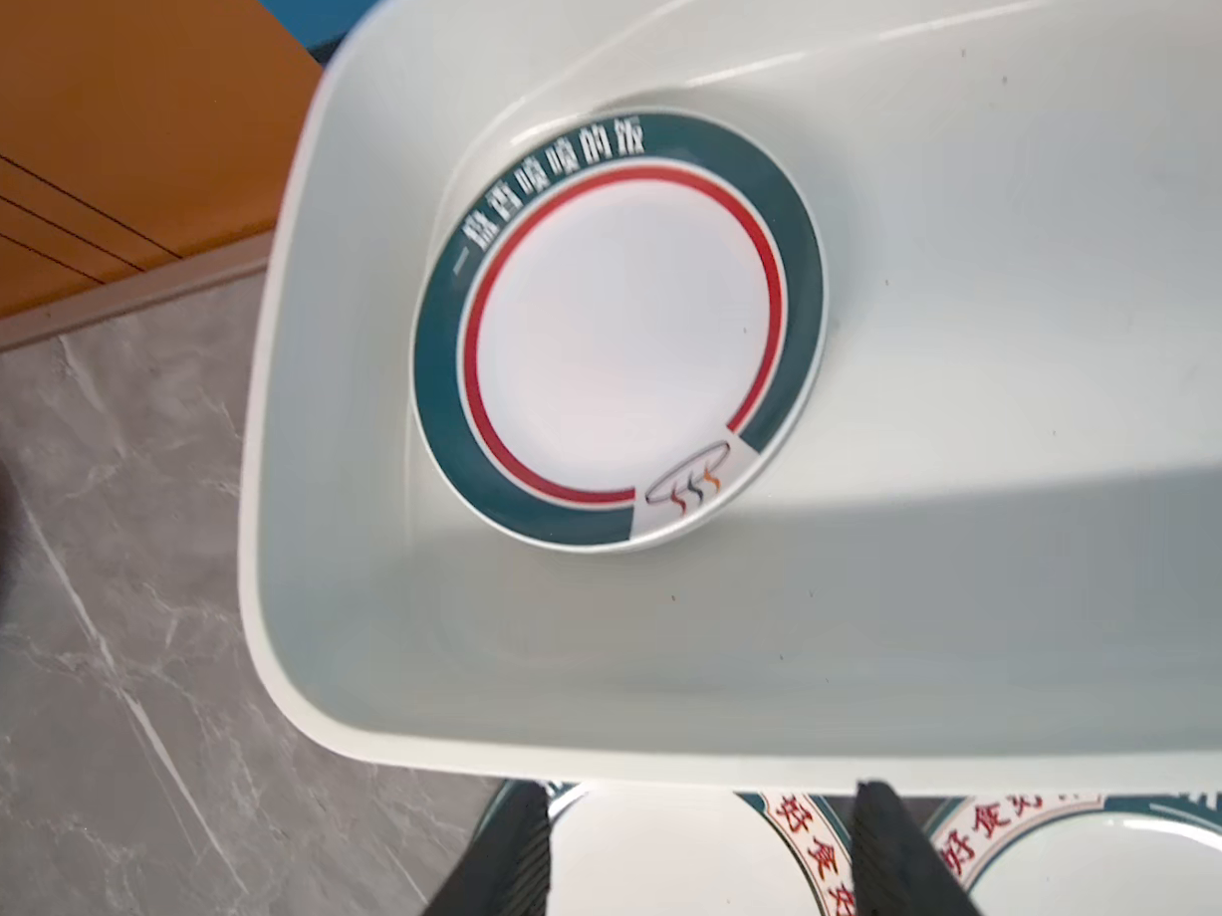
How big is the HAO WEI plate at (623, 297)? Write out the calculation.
Actual size ~ 19.3 cm
Edges: (520, 537), (717, 124)
Size in pixels = sqrt((717 - 520)**2 + (537 - 124)**2) = 458 px
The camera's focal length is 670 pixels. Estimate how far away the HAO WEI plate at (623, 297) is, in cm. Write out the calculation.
Distance from the camera = focal length * actual size / size in pixels = 670 * 19.3 / 458 = 28.2 cm
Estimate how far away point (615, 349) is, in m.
0.306
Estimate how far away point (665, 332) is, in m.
0.301
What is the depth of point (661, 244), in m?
0.312
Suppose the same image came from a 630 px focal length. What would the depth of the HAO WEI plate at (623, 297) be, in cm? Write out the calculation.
Distance from the camera = focal length * actual size / size in pixels = 630 * 19.3 / 458 = 26.5 cm
